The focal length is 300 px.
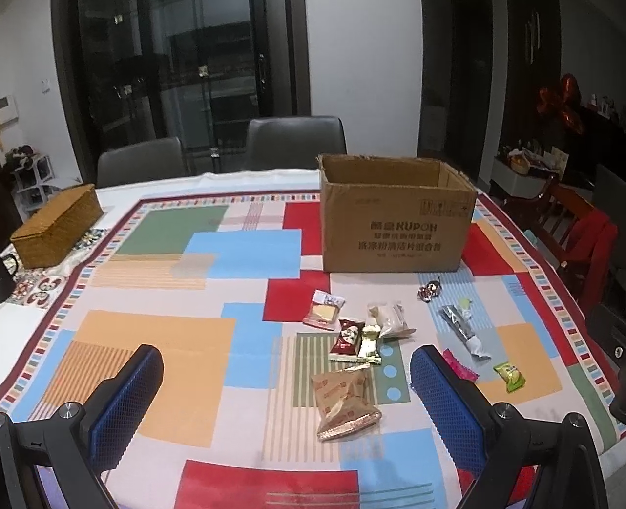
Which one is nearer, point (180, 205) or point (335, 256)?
point (335, 256)

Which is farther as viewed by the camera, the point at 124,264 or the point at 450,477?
the point at 124,264

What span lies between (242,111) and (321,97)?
46.4 centimetres

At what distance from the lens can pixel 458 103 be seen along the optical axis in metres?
2.931

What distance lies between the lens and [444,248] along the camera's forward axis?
17.50 inches

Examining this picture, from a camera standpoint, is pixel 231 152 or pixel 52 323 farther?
pixel 231 152

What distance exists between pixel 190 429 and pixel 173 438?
2.2 cm

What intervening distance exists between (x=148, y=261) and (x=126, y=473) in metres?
0.396

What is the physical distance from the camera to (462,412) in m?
0.070

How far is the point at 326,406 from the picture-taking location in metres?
0.275

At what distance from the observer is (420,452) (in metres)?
0.247

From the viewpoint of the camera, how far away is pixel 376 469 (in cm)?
23.6

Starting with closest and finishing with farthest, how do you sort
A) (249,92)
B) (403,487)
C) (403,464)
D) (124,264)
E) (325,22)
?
(403,487)
(403,464)
(124,264)
(325,22)
(249,92)

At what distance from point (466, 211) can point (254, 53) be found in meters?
1.468

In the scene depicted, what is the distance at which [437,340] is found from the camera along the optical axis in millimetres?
369

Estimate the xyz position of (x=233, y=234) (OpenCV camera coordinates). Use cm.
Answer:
(-15.8, -4.0, 58.3)

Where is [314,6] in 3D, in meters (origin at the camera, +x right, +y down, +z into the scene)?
(0.039, -1.210, 1.099)

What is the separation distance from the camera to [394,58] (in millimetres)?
1262

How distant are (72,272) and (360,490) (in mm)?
633

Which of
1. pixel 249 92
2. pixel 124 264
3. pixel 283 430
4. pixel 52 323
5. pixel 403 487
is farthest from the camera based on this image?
pixel 249 92

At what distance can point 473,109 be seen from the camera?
262.0 cm

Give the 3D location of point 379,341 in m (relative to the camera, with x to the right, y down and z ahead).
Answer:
(0.088, 0.112, 0.373)

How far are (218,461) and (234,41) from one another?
5.725 ft
